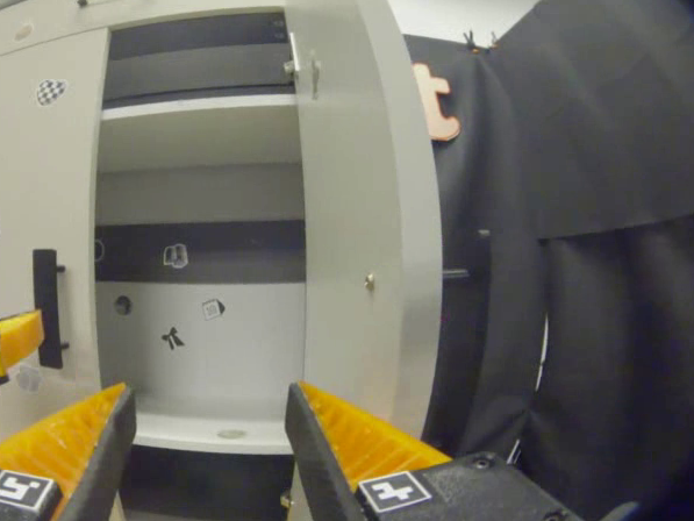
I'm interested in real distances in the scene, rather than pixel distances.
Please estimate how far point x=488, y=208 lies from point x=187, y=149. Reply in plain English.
The distance of point x=488, y=208 from point x=187, y=149 is about 82.7 centimetres.

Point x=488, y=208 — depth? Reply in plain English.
Seen from the camera, point x=488, y=208 lies at a depth of 100.7 centimetres.

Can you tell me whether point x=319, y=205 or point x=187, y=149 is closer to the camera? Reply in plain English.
Of point x=319, y=205 and point x=187, y=149, the shallower in depth is point x=319, y=205.

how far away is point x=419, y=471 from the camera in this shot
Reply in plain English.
The camera's distance to point x=419, y=471 comes out to 8.2 centimetres.

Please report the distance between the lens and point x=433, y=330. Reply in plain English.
The distance from the camera to point x=433, y=330 is 12.2 centimetres.

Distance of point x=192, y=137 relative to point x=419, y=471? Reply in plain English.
The distance of point x=419, y=471 from point x=192, y=137 is about 49.0 centimetres.

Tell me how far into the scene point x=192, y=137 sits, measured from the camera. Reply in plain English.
Along the camera's viewing axis, point x=192, y=137 is 44.1 centimetres out.

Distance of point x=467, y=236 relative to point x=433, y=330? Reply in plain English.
The distance of point x=433, y=330 from point x=467, y=236 is about 92.7 centimetres.

